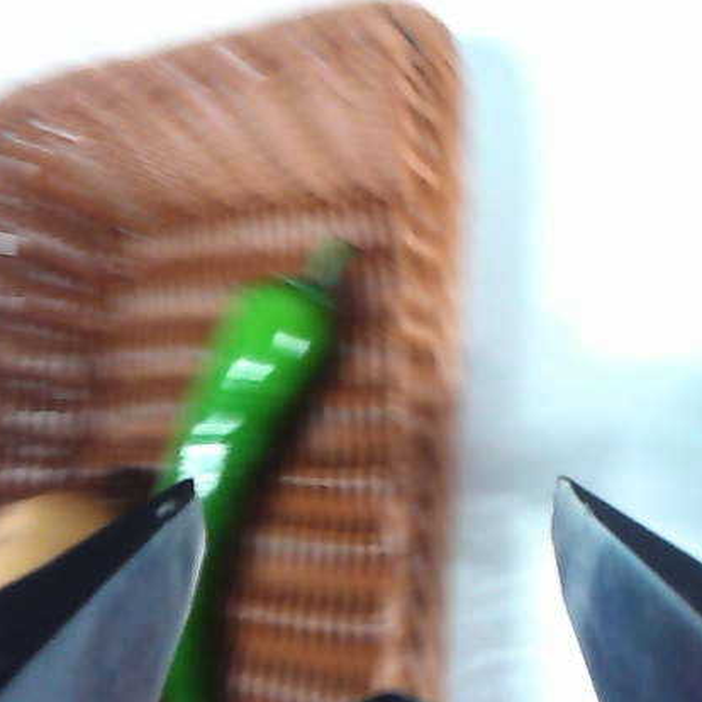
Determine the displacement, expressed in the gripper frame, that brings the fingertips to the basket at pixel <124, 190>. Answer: left by 0.092m, then up by 0.026m, then forward by 0.167m
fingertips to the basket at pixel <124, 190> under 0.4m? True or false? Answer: true
